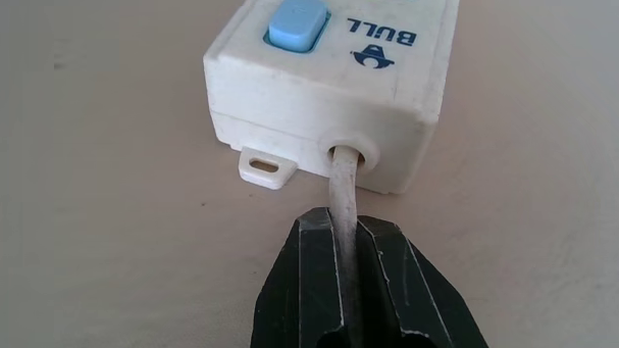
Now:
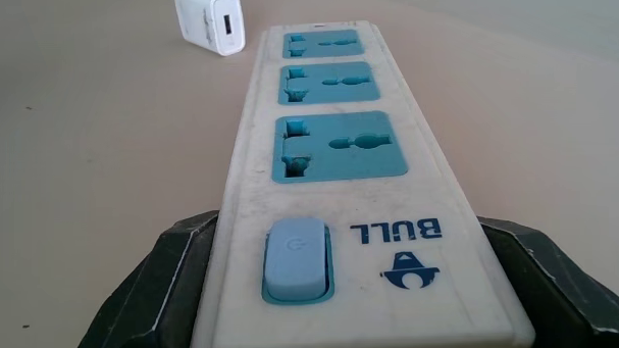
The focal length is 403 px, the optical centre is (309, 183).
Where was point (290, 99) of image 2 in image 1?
out of view
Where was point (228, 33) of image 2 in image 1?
out of view
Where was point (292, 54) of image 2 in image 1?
out of view
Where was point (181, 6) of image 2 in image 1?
out of view
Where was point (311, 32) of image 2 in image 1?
out of view
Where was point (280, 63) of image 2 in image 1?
out of view
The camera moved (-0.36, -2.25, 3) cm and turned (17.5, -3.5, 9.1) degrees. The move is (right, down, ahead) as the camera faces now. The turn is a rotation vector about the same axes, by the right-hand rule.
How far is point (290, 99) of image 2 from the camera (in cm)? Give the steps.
In image 1: out of view, so can't triangulate
Estimated depth ≈ 13.2 cm
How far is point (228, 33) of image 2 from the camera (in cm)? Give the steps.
In image 1: out of view, so can't triangulate
Estimated depth ≈ 27.2 cm
